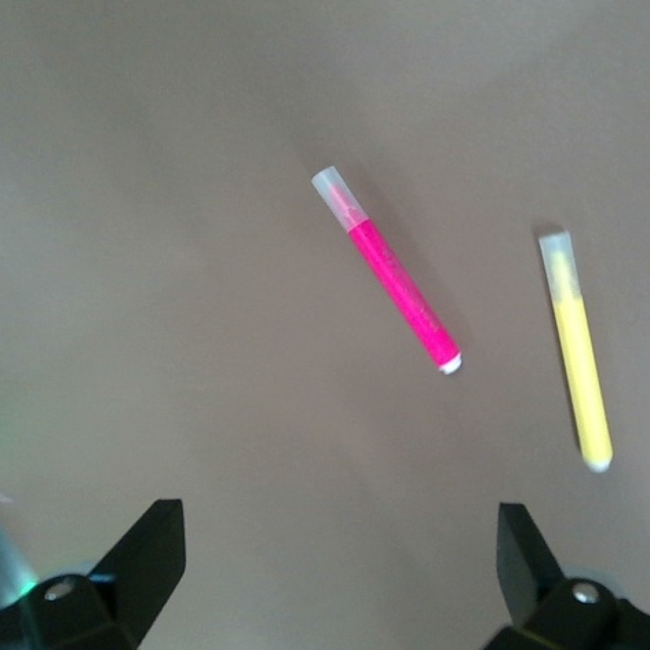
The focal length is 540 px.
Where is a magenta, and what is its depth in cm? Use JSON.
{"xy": [389, 271], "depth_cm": 29.8}
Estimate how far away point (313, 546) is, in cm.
36.1
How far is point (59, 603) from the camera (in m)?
0.101
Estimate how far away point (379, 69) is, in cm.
27.8
